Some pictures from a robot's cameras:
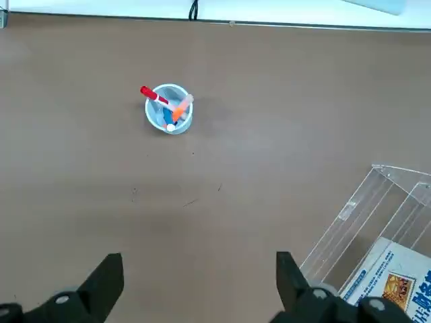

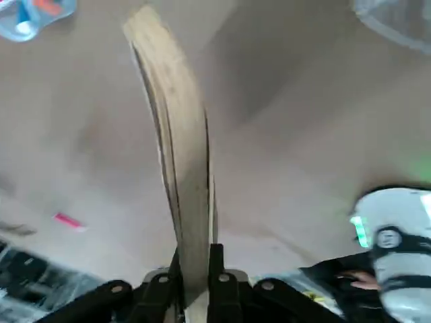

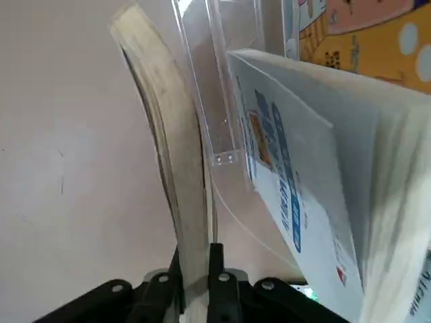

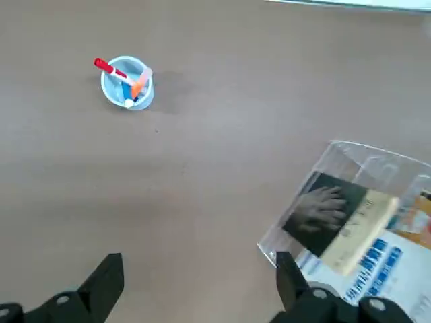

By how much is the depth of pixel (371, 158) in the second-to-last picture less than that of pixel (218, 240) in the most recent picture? 52 cm
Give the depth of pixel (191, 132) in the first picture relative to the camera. 60 cm
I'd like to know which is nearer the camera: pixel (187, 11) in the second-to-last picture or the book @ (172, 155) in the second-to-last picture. The book @ (172, 155) in the second-to-last picture
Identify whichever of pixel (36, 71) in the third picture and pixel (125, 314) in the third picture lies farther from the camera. Pixel (36, 71) in the third picture
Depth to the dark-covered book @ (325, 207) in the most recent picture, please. 55 cm
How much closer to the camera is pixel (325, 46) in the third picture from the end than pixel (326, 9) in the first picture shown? 22 cm
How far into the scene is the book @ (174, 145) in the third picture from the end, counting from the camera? 11 cm
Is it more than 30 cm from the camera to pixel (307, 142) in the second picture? Yes
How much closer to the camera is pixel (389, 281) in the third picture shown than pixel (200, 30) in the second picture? 28 cm
